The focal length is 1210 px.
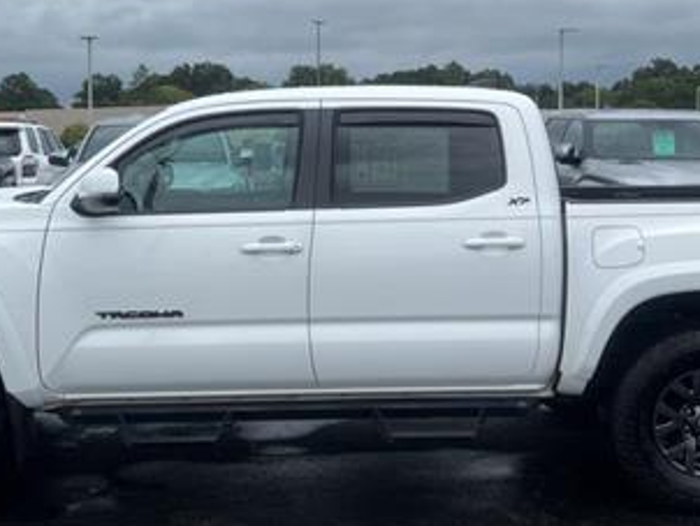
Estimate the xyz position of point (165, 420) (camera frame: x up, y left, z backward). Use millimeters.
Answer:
(-704, 828, -5474)

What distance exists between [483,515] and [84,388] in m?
1.93

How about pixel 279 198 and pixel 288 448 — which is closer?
pixel 279 198

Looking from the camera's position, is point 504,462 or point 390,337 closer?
point 390,337

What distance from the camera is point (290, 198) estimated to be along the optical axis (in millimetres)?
5414

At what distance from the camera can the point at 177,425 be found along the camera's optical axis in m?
5.47

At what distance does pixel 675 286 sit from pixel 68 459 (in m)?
3.37

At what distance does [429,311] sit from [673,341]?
1.14 metres

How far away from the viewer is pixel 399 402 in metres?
5.52

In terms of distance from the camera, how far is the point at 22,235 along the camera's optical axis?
5296 millimetres

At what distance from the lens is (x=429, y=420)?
557 cm

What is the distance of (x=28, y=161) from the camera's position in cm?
1838

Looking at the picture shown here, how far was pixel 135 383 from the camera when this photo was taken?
5349 millimetres

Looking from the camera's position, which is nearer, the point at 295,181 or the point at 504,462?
the point at 295,181

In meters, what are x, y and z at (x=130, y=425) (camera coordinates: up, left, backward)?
(-0.73, 0.99, -5.48)

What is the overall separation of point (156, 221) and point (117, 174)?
271 millimetres

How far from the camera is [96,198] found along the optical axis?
5.18 meters

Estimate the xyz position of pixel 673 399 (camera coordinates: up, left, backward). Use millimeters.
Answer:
(-622, -1483, -5693)

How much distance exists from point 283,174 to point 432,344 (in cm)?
100

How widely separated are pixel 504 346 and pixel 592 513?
38.7 inches

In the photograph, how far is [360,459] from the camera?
6646 millimetres
